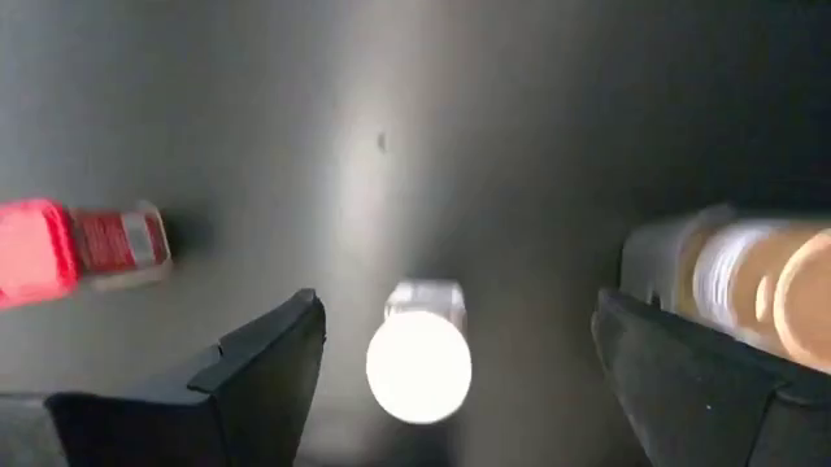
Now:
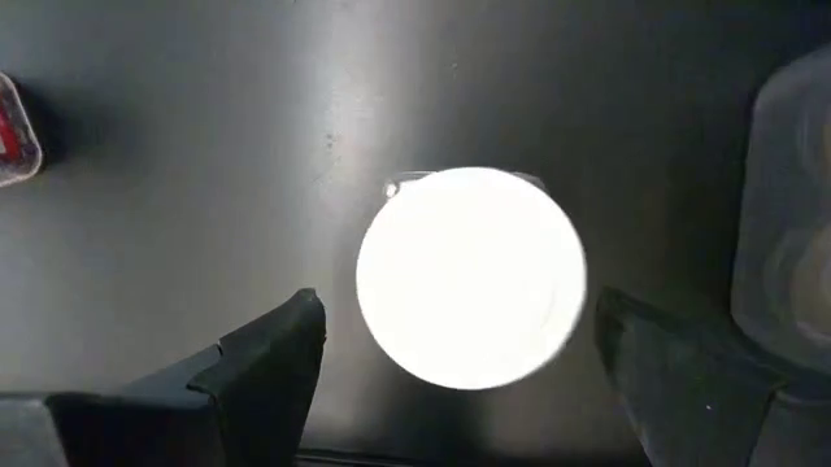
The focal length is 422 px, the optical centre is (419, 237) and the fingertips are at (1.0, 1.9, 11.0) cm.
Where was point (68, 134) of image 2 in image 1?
[187, 244]
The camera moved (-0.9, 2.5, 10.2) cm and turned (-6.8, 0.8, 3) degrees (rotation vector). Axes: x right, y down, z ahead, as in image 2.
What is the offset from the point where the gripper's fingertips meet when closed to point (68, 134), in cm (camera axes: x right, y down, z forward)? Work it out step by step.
Same point in image 1: (187, 244)
Lens distortion: small
Corrected for the turn = (187, 244) rotated by (6.8, -0.8, -3) degrees = (178, 206)
Parallax in x = 178 - 68 = 110 px
Pixels from centre = 178 - 419 = -241 px
Depth = (focal length * move right - pixels from centre * move ahead) / parallax = (422 * (-0.9) - (-241) * 10.2) / 110 = (-379.8 - (-2458.2)) / 110 = 2078.4 / 110 = 18.9 cm
Right of the camera ~ -16.0 cm
Down from the camera ~ -4.7 cm
From the fingertips = (right, down, depth) - fingertips = (-16.0, -4.7, 18.9) - (1.0, 1.9, 11.0) = (-17.0, -6.6, 7.9) cm
Is that point where the fingertips would close? no
